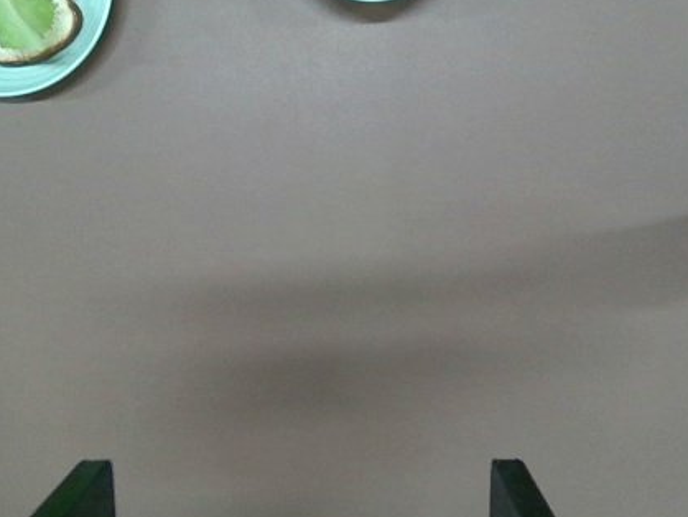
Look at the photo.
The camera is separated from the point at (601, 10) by 53.7 cm.
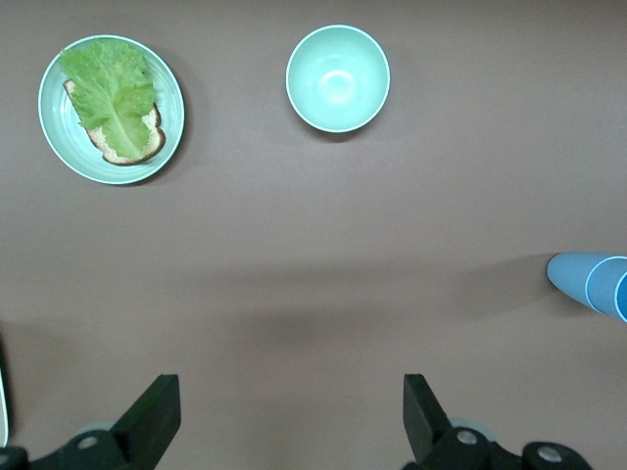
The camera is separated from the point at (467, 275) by 58.2 cm.
